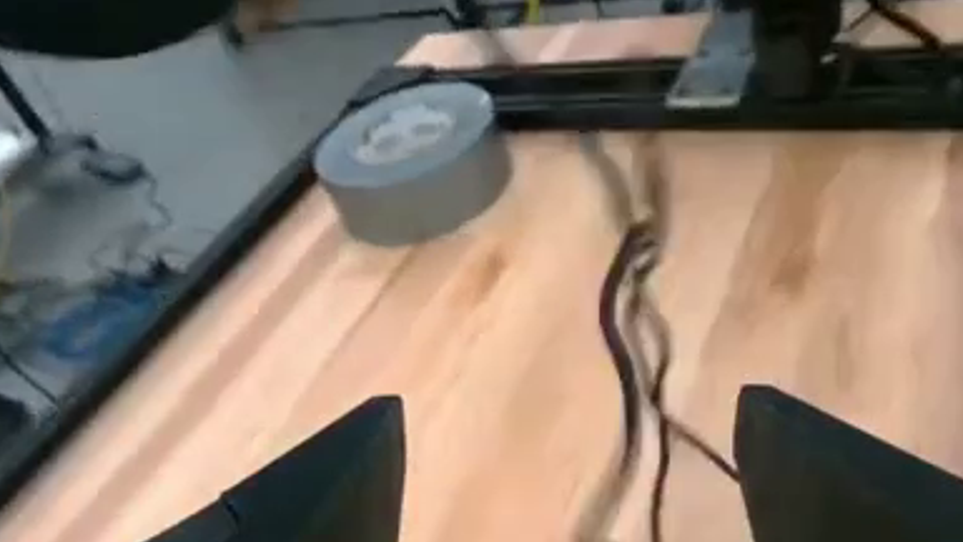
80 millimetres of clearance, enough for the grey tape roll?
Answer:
no
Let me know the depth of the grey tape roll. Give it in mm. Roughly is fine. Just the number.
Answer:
554
